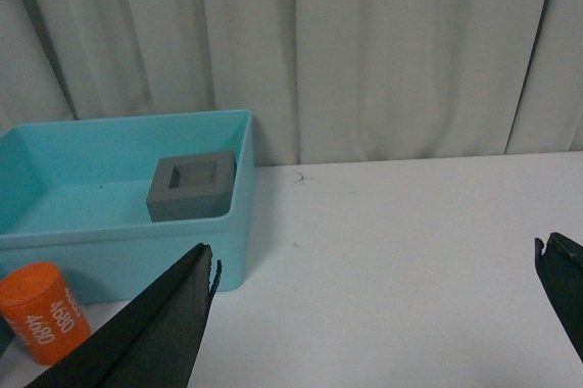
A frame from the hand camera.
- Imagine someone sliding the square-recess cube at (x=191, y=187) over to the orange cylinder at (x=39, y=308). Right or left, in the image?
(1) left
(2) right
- 1
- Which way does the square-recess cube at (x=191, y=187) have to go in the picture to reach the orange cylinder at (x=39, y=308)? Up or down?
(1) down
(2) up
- 1
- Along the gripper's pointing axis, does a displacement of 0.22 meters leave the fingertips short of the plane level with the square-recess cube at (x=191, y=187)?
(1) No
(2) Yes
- 2
